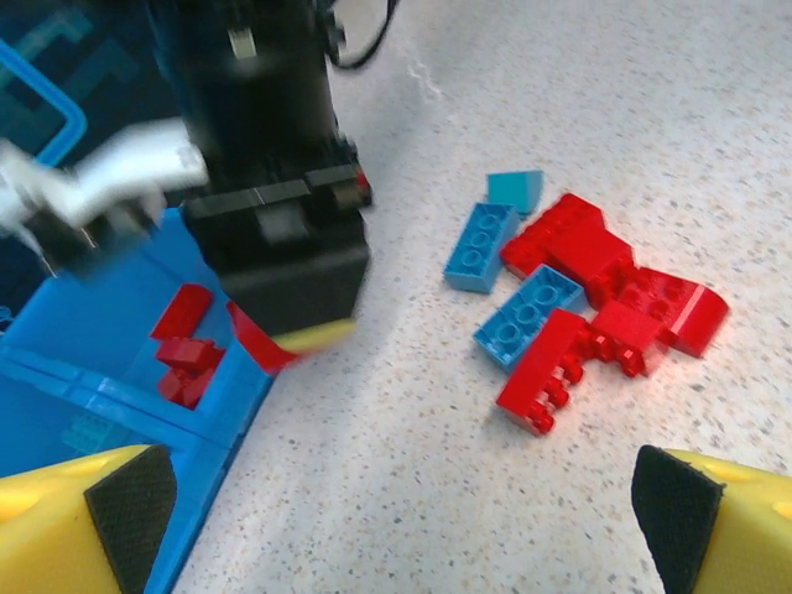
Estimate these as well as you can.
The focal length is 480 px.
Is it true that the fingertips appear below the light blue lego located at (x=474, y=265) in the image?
yep
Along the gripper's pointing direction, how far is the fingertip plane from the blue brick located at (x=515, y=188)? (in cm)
27.5
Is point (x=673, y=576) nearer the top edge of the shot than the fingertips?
nope
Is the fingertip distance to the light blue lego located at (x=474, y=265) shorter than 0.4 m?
yep
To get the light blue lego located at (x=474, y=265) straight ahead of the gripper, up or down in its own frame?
down
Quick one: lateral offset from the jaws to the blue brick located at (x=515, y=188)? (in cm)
7.9 to the right
